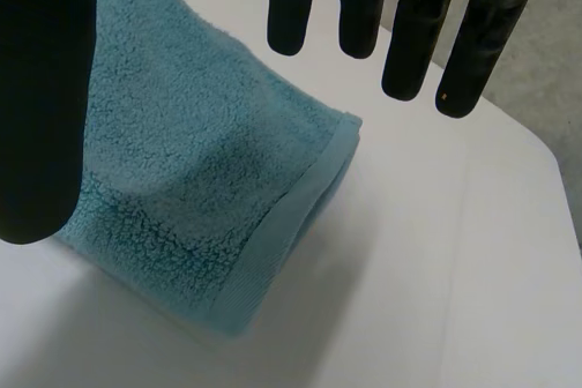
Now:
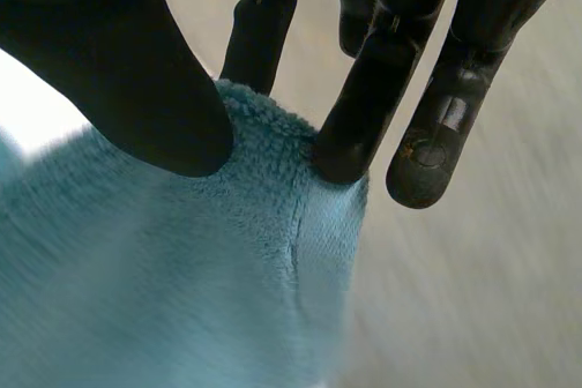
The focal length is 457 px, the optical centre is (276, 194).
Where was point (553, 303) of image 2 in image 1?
out of view
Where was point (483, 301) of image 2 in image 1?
out of view
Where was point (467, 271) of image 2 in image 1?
out of view
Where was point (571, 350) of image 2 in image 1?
out of view
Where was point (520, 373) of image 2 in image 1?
out of view
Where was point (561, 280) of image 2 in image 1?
out of view
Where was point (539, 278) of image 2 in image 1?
out of view
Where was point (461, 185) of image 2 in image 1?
out of view
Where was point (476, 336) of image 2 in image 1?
out of view
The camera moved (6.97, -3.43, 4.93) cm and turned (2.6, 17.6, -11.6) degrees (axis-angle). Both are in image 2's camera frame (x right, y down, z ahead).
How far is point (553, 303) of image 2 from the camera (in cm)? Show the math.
In image 1: out of view, so can't triangulate
Estimated depth ≈ 61.6 cm
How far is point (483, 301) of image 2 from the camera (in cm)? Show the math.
In image 1: out of view, so can't triangulate
Estimated depth ≈ 63.8 cm
